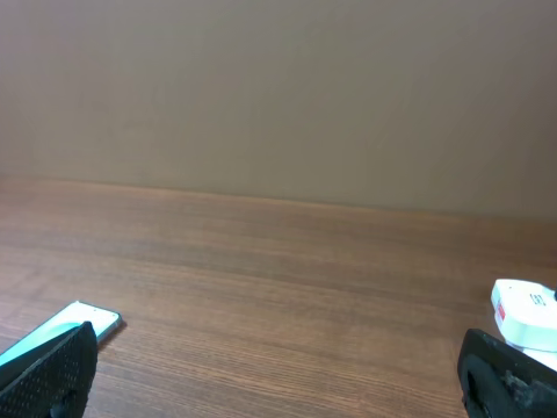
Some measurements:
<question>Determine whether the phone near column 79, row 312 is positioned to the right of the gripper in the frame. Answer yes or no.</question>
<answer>No.</answer>
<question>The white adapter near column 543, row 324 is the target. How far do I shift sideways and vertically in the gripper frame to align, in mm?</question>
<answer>Right by 206 mm, then down by 133 mm.</answer>
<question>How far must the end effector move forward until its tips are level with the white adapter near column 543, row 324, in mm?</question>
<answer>Roughly 157 mm.</answer>
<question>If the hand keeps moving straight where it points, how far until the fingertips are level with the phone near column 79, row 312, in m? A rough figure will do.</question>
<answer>Roughly 0.23 m.</answer>
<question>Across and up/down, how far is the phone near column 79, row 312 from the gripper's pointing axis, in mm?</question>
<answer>Left by 204 mm, then down by 184 mm.</answer>
